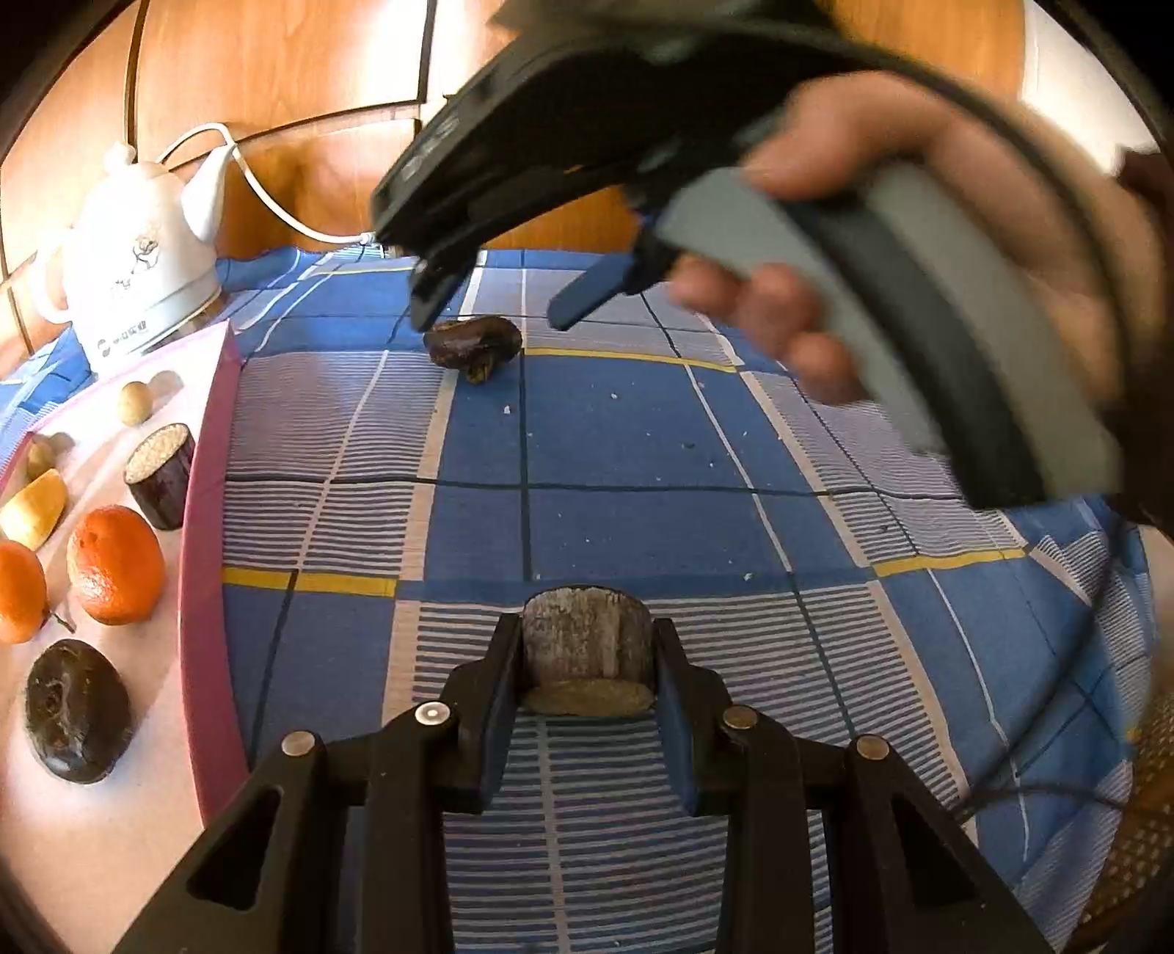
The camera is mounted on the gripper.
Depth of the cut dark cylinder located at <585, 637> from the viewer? Looks like 4.0 inches.
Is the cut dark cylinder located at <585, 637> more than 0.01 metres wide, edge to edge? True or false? true
